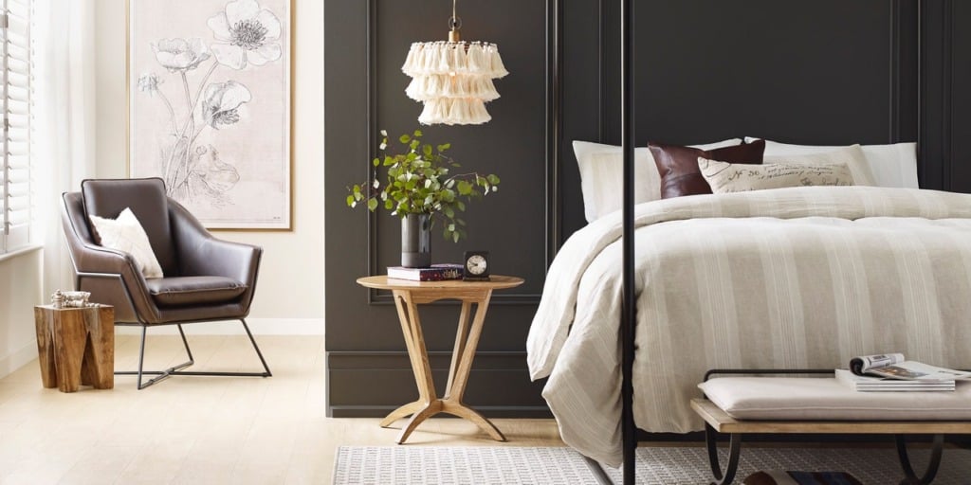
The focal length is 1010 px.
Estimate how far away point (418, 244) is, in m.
3.693
